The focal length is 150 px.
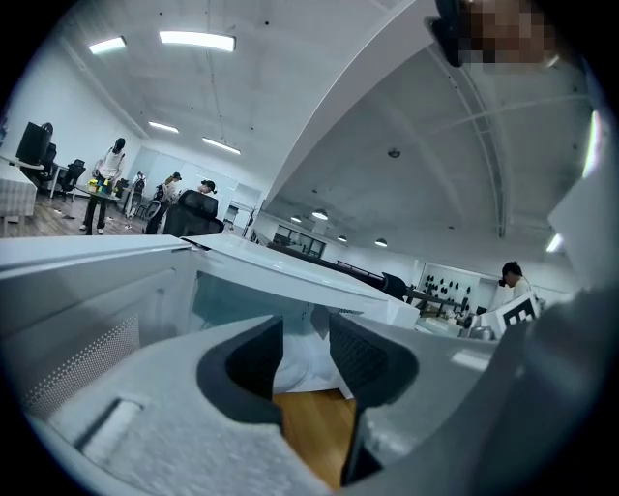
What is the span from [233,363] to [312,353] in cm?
34.8

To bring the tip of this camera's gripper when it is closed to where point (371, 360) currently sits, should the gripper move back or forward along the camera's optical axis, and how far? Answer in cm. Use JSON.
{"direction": "back", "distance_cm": 5.4}

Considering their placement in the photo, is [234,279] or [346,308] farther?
[346,308]

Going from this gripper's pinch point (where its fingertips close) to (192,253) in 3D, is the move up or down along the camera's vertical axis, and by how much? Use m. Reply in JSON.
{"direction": "up", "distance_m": 0.045}

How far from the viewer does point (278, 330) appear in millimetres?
84

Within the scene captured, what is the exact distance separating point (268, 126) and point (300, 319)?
12.662 ft

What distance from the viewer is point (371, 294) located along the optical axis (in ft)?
0.825

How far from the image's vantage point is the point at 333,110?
910 mm

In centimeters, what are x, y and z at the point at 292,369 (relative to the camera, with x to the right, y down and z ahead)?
(-3.4, 25.8, 24.9)

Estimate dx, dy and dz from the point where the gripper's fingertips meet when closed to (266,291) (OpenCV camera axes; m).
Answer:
(-0.064, 0.006, 0.073)

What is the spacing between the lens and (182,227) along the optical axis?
0.958m

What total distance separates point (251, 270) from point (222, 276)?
37 mm

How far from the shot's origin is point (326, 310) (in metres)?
0.356

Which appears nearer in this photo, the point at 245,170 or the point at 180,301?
the point at 180,301

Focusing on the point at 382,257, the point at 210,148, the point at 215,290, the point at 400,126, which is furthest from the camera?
the point at 382,257

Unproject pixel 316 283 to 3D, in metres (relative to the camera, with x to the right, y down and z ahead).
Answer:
(0.011, 0.054, 0.204)

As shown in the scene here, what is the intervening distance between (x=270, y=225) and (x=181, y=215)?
5.026 meters

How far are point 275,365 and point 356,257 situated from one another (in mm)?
6513

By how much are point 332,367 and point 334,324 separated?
0.269 m

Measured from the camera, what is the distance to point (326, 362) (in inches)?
10.70

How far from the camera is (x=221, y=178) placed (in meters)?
3.898

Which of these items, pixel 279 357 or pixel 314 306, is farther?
pixel 314 306

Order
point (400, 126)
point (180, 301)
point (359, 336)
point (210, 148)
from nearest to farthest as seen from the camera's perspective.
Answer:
point (359, 336) < point (180, 301) < point (400, 126) < point (210, 148)

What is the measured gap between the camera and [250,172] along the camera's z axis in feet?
14.204

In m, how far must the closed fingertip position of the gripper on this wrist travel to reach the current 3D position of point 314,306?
0.329

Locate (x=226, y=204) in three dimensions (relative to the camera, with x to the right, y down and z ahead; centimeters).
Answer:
(-254.7, -126.5, 409.1)

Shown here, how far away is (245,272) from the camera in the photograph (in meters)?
0.172
